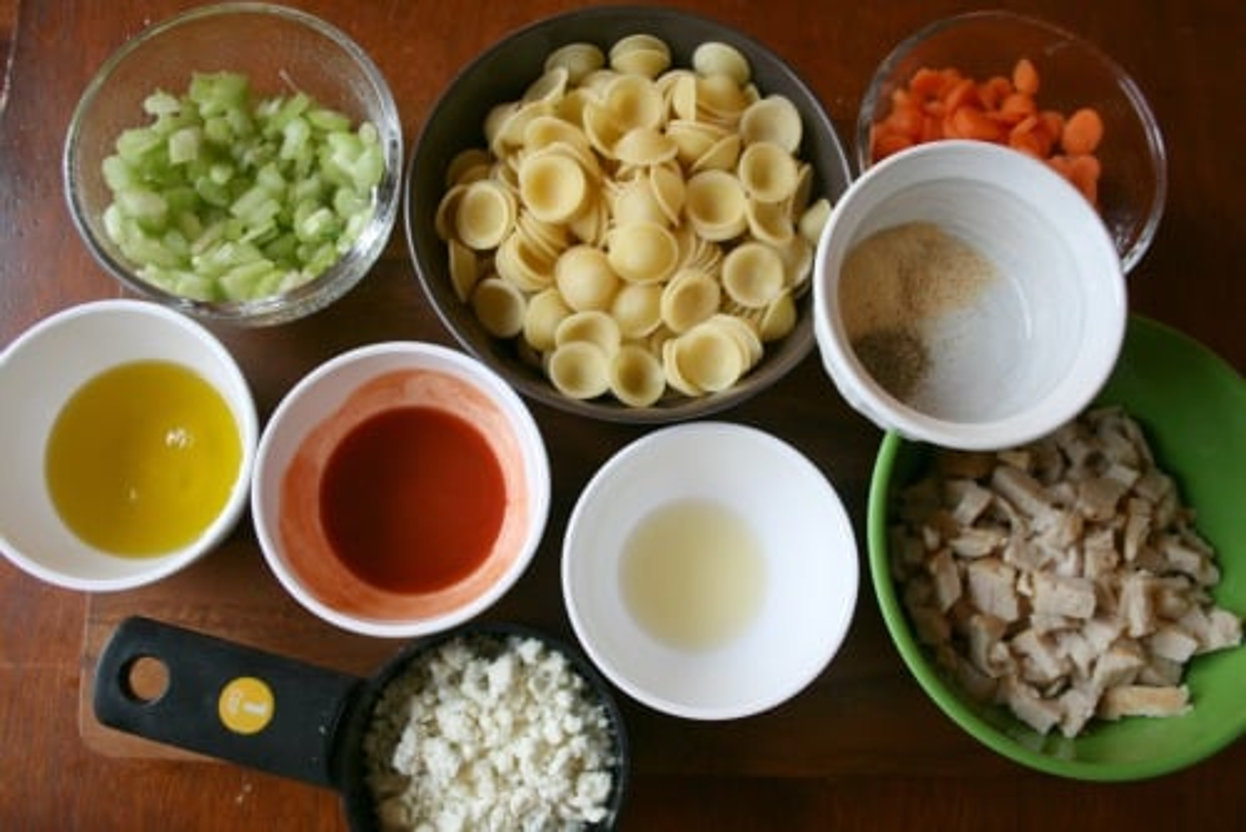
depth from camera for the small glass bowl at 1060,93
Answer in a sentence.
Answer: The small glass bowl at 1060,93 sits about 57.1 centimetres away.
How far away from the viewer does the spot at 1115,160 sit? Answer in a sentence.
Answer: The depth is 56.5 centimetres.
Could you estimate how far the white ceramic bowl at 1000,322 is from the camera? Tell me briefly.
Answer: Somewhere near 52.3 centimetres.
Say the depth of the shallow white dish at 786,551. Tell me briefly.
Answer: Approximately 55.6 centimetres.
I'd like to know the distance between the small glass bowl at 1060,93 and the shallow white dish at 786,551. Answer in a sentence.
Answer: My estimate is 17.4 centimetres.
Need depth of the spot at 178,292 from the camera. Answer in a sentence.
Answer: Its depth is about 53.8 centimetres.
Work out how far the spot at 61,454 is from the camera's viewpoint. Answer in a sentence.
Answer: It's about 54.7 centimetres away.
